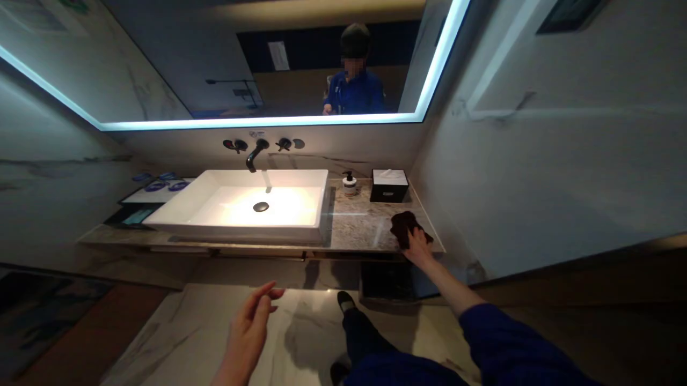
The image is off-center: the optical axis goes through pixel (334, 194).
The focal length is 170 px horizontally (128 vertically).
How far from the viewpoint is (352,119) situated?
26.96 inches

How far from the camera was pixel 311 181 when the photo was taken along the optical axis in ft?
2.726

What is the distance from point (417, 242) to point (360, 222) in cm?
25.7

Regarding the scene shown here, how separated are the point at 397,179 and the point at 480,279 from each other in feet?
1.583

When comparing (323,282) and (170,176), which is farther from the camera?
(323,282)

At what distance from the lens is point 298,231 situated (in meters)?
0.633

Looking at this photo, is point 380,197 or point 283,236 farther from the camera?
point 380,197

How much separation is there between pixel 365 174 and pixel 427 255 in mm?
627

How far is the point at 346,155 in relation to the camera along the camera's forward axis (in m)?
0.864

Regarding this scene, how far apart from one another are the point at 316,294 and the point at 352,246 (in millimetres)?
829

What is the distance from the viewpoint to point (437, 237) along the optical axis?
2.079 ft

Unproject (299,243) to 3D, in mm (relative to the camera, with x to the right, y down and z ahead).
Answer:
(-134, 248, 650)

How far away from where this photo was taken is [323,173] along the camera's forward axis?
2.572ft

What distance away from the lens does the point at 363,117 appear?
66.0 centimetres

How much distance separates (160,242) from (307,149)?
2.687 feet

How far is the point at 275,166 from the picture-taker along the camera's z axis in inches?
37.07

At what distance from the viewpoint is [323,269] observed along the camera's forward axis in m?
1.300

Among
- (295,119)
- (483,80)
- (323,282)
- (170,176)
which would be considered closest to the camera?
(483,80)

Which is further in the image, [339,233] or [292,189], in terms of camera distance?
[292,189]

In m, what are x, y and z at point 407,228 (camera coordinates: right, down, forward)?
(0.229, 0.139, 0.533)

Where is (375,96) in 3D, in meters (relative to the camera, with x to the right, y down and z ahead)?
(0.294, -0.943, 1.225)

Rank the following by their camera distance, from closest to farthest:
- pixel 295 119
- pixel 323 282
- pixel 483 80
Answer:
pixel 483 80, pixel 295 119, pixel 323 282

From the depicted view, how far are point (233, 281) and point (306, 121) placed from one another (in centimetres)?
164.1
